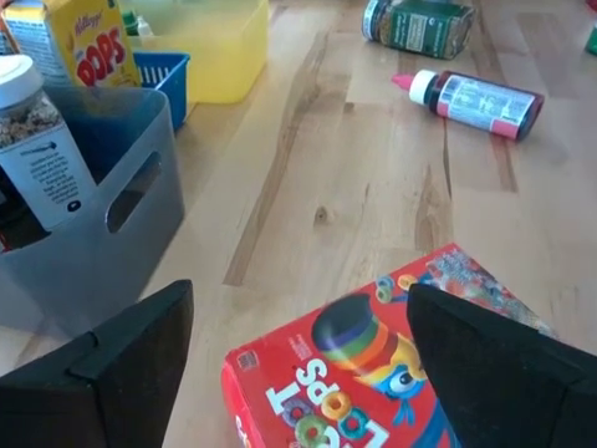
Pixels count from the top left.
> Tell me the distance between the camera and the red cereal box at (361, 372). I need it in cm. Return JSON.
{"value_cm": 15.5}
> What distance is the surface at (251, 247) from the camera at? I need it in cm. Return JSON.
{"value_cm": 25.6}
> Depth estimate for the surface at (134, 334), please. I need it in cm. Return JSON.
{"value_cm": 7.1}
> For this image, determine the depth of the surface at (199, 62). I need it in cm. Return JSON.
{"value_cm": 36.0}
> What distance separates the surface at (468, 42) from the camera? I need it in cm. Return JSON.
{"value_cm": 46.3}
